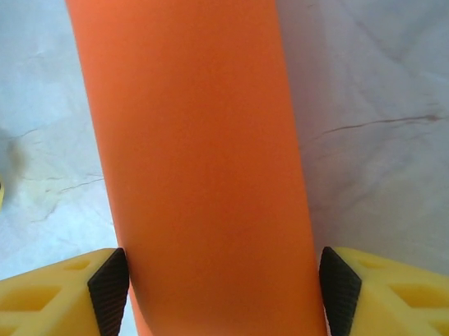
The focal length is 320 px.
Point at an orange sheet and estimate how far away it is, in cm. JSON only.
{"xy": [175, 21], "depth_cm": 7.3}
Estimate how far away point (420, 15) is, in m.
0.072
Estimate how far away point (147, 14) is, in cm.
7.4
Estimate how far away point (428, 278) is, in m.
0.070
